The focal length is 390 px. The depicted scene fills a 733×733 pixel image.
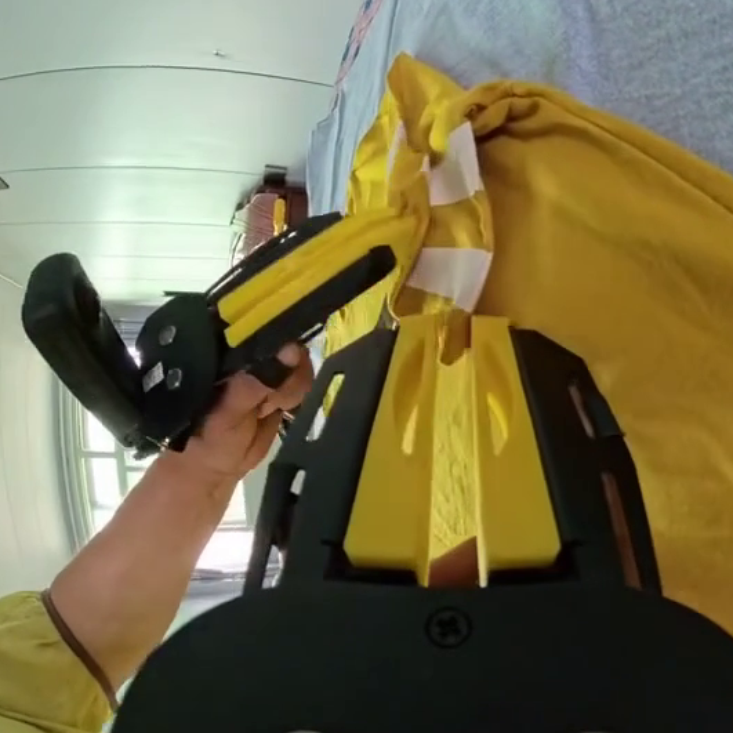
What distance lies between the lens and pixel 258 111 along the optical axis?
1.085 meters

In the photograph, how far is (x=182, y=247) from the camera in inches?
88.82

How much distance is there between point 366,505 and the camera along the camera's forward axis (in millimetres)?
71

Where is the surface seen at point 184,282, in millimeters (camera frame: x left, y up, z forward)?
(1516, 647, 2997)

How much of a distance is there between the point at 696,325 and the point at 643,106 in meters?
0.076

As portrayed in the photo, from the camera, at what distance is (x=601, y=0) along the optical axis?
8.9 cm

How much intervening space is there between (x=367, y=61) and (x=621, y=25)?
1.740 ft

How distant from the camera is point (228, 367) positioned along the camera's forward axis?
17.5 centimetres

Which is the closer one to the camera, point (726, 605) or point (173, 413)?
point (726, 605)

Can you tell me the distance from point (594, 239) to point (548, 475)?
0.084m

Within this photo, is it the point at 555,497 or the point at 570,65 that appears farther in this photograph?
the point at 570,65

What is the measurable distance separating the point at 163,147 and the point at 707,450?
5.547 feet

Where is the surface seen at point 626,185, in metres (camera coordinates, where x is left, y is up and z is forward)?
(-0.077, 0.055, 0.090)

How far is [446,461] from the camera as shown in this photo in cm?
22.5

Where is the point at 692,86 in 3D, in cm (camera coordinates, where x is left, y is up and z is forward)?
(-9.1, 8.3, 6.5)

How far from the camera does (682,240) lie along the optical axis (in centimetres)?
7.4

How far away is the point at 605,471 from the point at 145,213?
2234 mm

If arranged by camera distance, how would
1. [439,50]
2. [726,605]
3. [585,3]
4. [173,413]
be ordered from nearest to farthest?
[726,605] → [585,3] → [173,413] → [439,50]

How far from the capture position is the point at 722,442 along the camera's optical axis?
0.068 meters

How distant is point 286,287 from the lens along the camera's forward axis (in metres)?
0.169

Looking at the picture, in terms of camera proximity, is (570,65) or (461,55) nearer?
(570,65)

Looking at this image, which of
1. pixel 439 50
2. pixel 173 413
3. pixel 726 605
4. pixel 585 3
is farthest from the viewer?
pixel 439 50

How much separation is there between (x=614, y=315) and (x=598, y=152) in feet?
0.186
